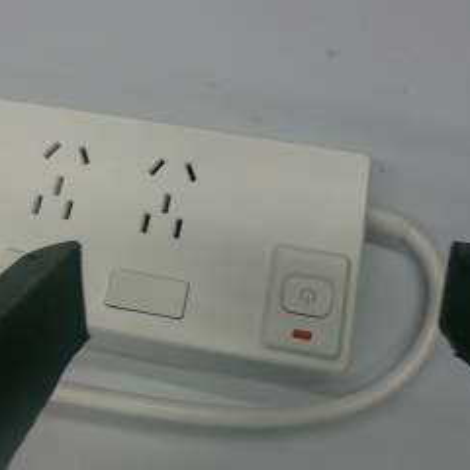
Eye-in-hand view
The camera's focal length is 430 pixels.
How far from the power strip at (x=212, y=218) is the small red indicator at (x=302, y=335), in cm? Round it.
around 5 cm
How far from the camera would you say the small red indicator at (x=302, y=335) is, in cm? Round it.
around 15 cm
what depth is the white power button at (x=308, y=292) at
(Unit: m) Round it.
around 0.15 m
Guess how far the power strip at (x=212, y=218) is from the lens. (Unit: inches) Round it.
around 6 in
